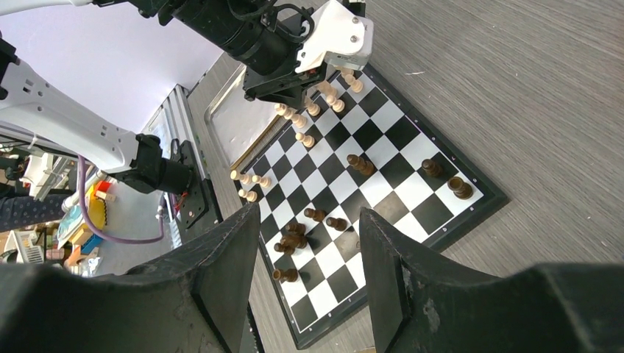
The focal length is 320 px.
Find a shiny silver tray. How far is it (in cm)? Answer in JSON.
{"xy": [239, 119], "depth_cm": 59.7}
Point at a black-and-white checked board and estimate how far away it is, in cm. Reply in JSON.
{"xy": [380, 130], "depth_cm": 38.6}
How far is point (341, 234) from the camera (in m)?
0.377
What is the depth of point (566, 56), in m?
0.301
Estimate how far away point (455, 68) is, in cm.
36.6
